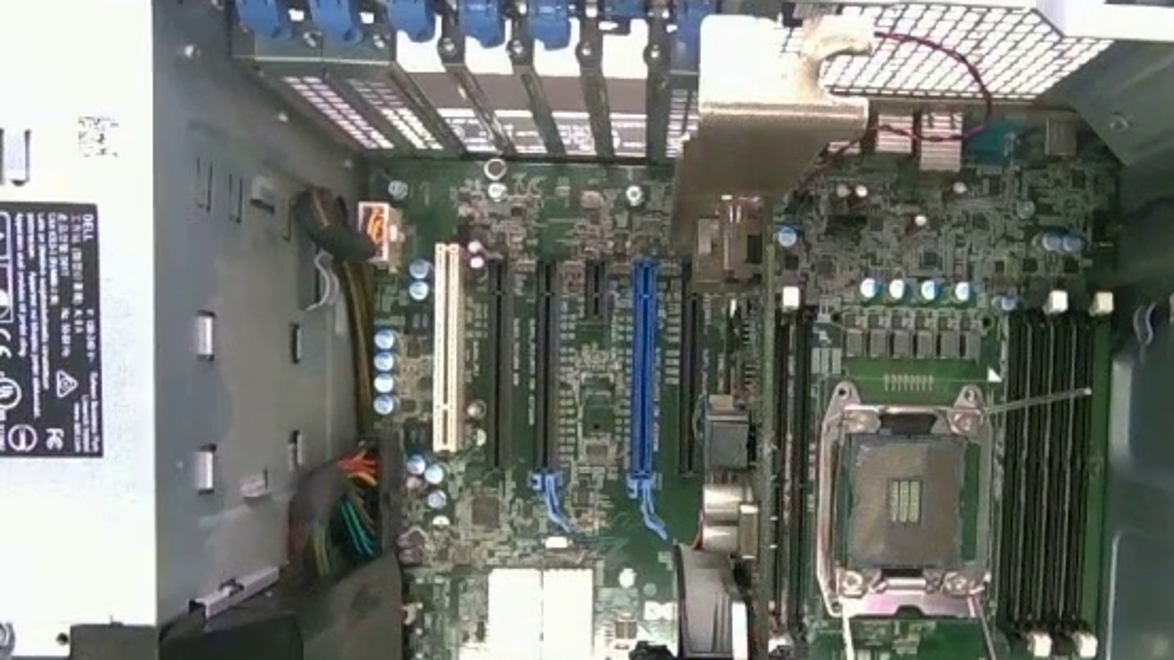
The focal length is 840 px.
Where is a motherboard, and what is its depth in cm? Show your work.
Location: (591, 391)
Edge pixels: (405, 441), (1103, 450)
Size in pixels = sqrt((1103 - 405)^2 + (450 - 441)^2) = 698 px
Actual size ≈ 30.4 cm
Distance = focal length * actual size / size in pixels = 840 * 30.4 / 698 = 36.6 cm
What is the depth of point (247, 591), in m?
0.26
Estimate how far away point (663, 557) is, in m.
0.36
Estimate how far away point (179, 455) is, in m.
0.22
